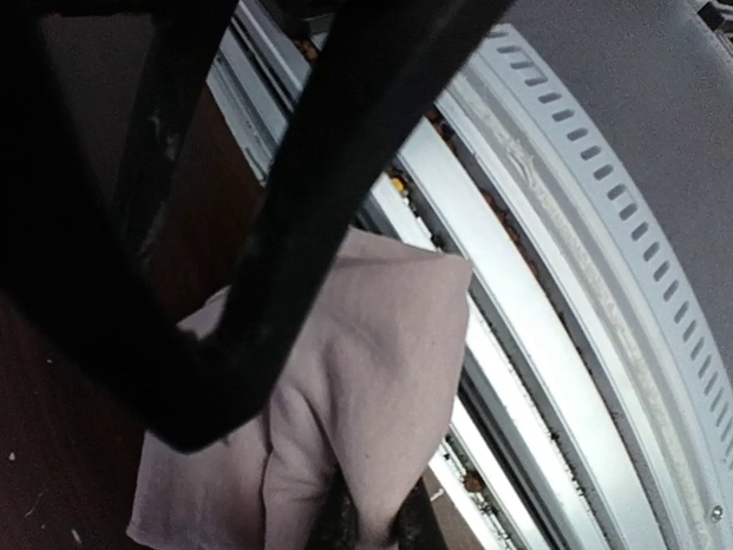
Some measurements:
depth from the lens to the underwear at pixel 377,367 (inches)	3.0
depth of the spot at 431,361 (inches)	2.9
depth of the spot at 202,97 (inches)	5.4
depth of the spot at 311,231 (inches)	1.6
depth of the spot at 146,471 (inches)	3.4
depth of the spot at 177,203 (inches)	4.9
